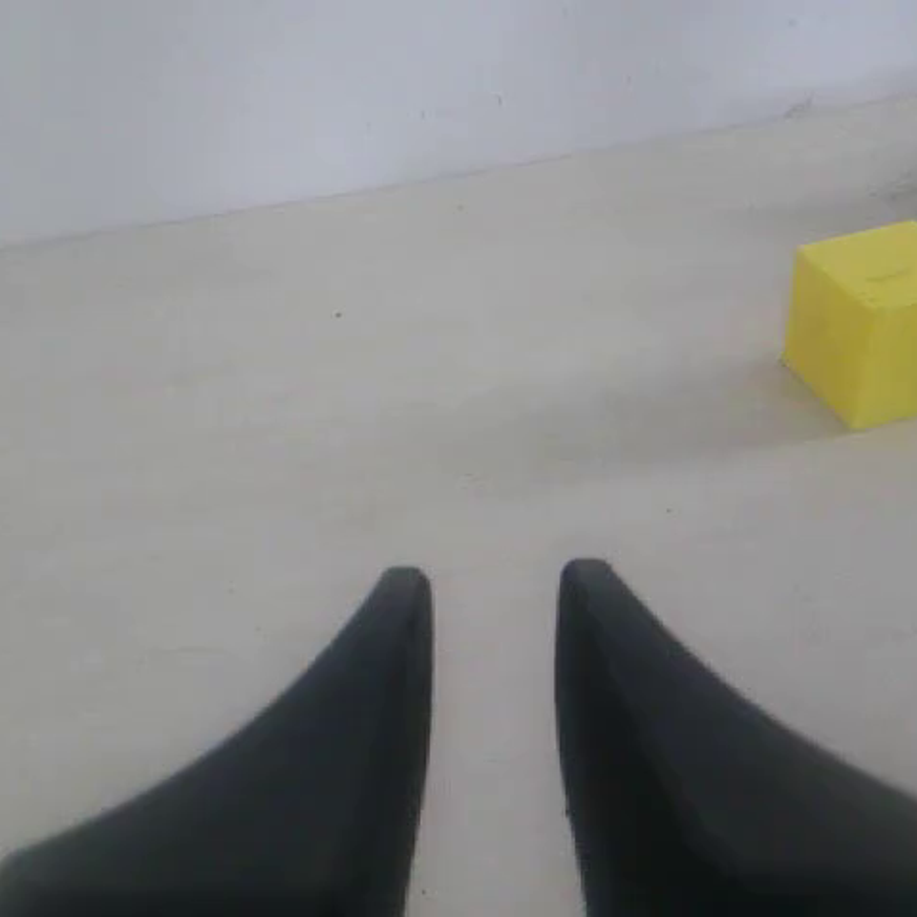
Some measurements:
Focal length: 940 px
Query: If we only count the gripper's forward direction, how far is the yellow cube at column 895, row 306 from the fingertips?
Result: 0.263 meters forward.
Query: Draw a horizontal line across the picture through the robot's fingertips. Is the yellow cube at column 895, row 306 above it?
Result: Yes.
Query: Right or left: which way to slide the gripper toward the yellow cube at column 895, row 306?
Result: From what I can see, right.
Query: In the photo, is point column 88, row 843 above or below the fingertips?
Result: In the photo, point column 88, row 843 is below the fingertips.
